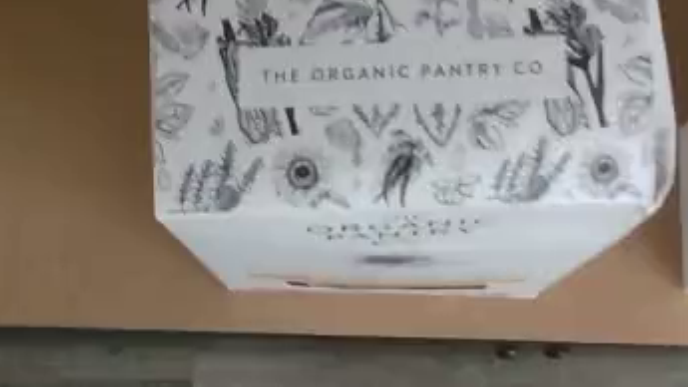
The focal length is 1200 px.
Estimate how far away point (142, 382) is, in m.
0.531
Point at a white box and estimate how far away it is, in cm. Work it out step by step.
Pixel: (375, 126)
Opposite edges: (153, 123), (672, 132)
Apparent size = sqrt((672 - 153)**2 + (132 - 123)**2) = 519 px
Real size ~ 12.2 cm
Distance = focal length * real size / apparent size = 1200 * 12.2 / 519 = 28.2 cm
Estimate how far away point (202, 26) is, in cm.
28.4
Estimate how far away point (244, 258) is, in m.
0.356
